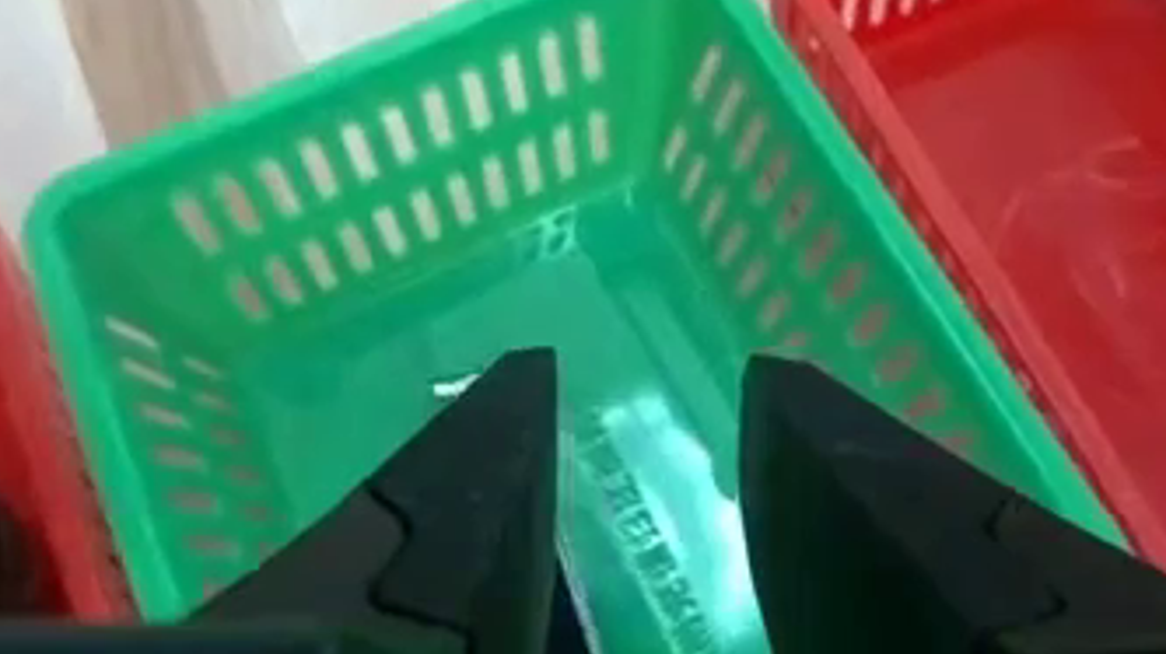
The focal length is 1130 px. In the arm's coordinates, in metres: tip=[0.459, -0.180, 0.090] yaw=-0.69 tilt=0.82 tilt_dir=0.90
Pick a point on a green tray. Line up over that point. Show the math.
Green tray: at (467, 229)
Spot straight below the gripper: (616, 551)
Error right in the image: about -0.027 m
Error up in the image: about 0.057 m
Image right, in the arm's axes = (cos(yaw), sin(yaw)) = (cos(-0.69), sin(-0.69)) = (0.771, -0.637)
Image up, in the arm's axes = (-sin(yaw), cos(yaw)) = (0.637, 0.771)
Move = error right * image right + error up * image up = -0.027 * (0.771, -0.637) + 0.057 * (0.637, 0.771) = (0.015, 0.061) m
Target = tip + move = (0.459, -0.180) + (0.015, 0.061) = (0.474, -0.119) m
Length of the move = sqrt(0.015^2 + 0.061^2) = 0.063 m
Lined up before moving (within 0.02 m)? 0.063 >= 0.02, so no
